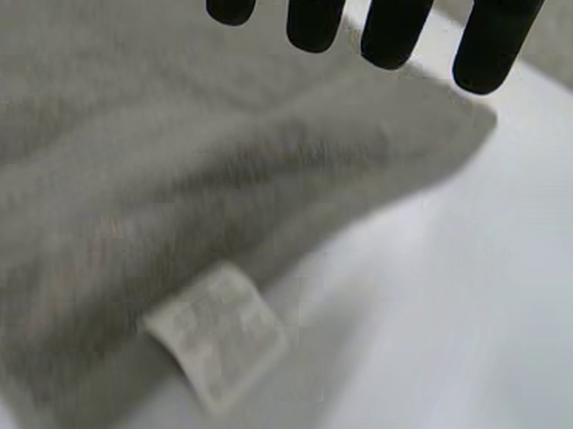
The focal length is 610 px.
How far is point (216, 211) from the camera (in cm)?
25.9
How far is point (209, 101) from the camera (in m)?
0.310
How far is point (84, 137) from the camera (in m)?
0.262
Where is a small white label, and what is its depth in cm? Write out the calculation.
Location: (220, 335)
Edges: (186, 290), (256, 381)
Apparent size = sqrt((256 - 186)^2 + (381 - 290)^2) = 115 px
True size: about 4.1 cm
Distance = focal length * true size / apparent size = 610 * 4.1 / 115 = 21.7 cm
